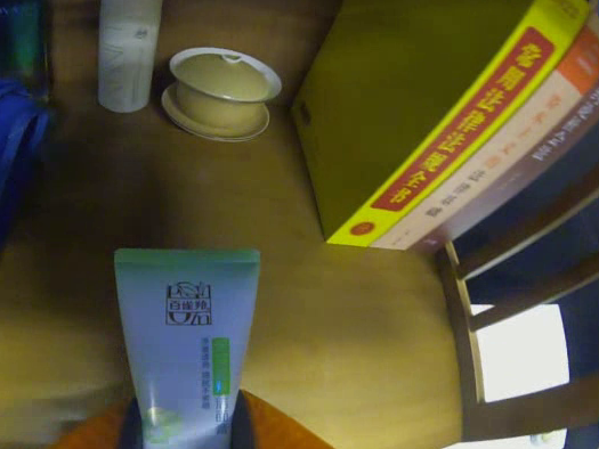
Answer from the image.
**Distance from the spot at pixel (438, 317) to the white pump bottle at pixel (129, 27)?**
About 339 millimeters.

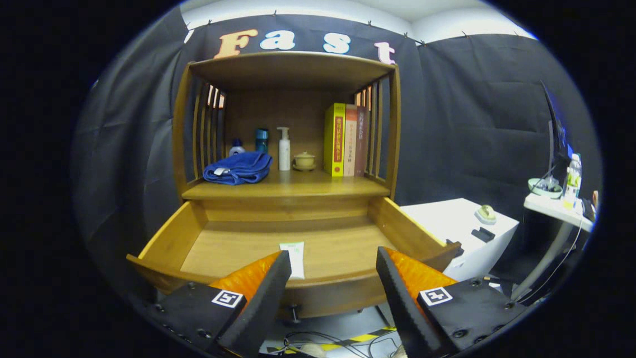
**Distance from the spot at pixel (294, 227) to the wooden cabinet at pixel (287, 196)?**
About 118 millimeters.

